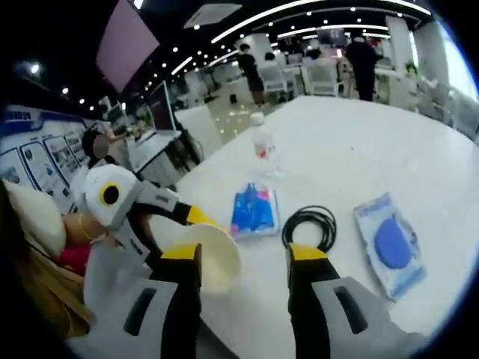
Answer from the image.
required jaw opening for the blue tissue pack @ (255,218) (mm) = 102
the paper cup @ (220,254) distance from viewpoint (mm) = 133
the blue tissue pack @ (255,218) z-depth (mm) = 317
